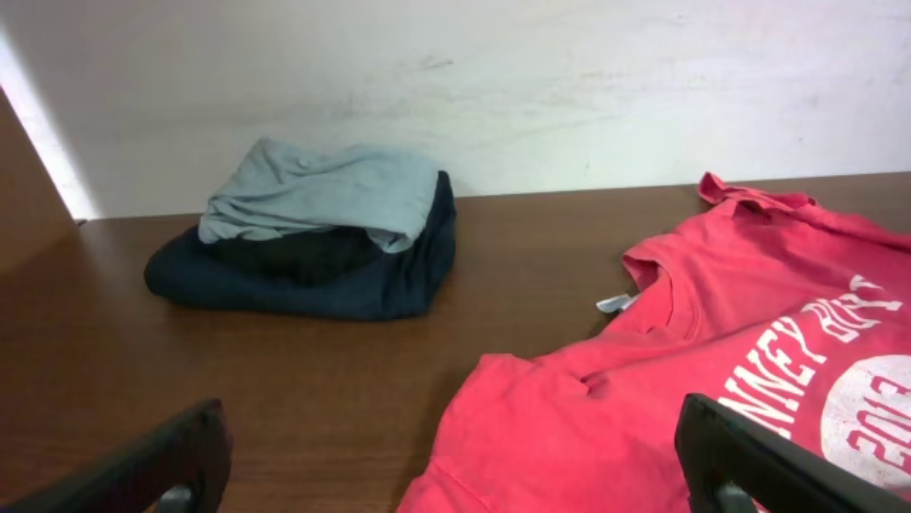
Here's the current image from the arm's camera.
Query: How far ahead along the tool axis is the T-shirt @ (763, 325) from the TCP?
Result: 8.3 in
Query: to reach the dark blue garment @ (387, 291) do the jaws go right? (yes/no)
Result: No
Query: How far must you still advance to be level with the dark blue garment @ (387, 291)?
Result: 10.7 in
Query: how far is the T-shirt @ (763, 325) off the gripper centerline, left or right?
Result: Right: 9.0 in
